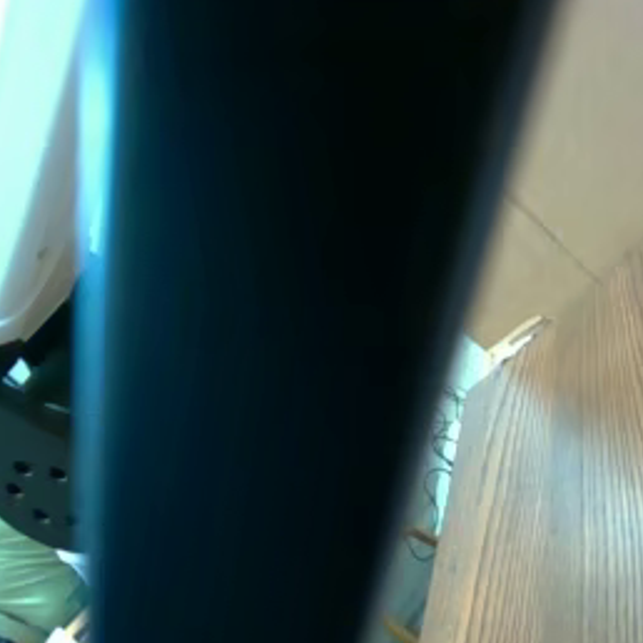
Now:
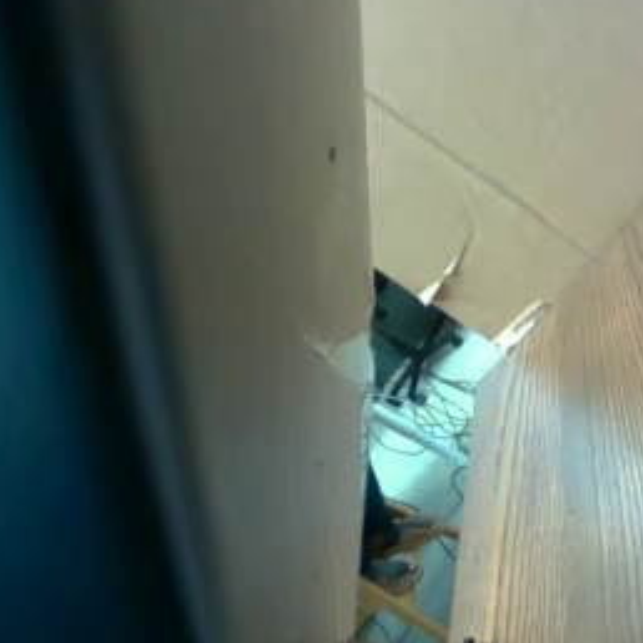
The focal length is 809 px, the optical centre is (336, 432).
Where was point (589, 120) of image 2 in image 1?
[609, 143]
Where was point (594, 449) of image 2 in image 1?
[583, 472]
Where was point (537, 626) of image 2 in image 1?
[510, 642]
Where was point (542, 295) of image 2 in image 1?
[542, 311]
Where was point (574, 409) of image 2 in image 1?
[565, 429]
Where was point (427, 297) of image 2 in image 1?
hidden
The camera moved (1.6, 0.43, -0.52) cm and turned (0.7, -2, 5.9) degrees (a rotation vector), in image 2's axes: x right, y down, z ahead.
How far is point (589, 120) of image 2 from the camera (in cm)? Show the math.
Match in image 1: (609, 143)
Lens distortion: small
With the camera's turn undone = (609, 143) rotated by (-0.7, 2, -5.9) degrees = (608, 123)
Shift in x = 608 - 589 = 19 px
Pixels from centre = 608 - 336 = 272 px
Depth = (focal length × move right - pixels from centre × move ahead) / shift = (809 × 1.6 - 272 × (-0.52)) / 19 = (1294.4 - (-141.44)) / 19 = 1435.84 / 19 = 75.6 cm
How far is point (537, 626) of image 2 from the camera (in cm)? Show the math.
Match in image 1: (510, 642)
Lens distortion: small
With the camera's turn undone = (510, 642) rotated by (-0.7, 2, -5.9) degrees = (562, 634)
Shift in x = 562 - 537 = 25 px
Pixels from centre = 562 - 336 = 226 px
Depth = (focal length × move right - pixels from centre × move ahead) / shift = (809 × 1.6 - 226 × (-0.52)) / 25 = (1294.4 - (-117.52)) / 25 = 1411.92 / 25 = 56.5 cm
